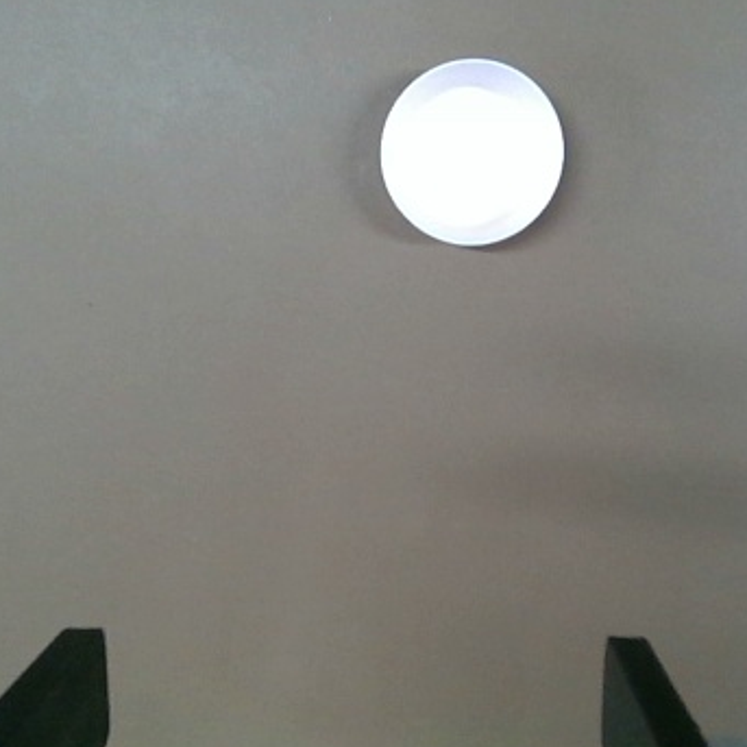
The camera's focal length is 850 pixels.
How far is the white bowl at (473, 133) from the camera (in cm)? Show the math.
True size ≈ 12.2 cm
Opposite edges: (472, 59), (472, 245)
Size in pixels = 245 − 59 = 186 px
Distance from the camera = focal length × true size / size in pixels = 850 × 12.2 / 186 = 55.8 cm
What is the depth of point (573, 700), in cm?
67.1
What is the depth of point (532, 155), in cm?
57.3
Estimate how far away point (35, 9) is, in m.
0.586
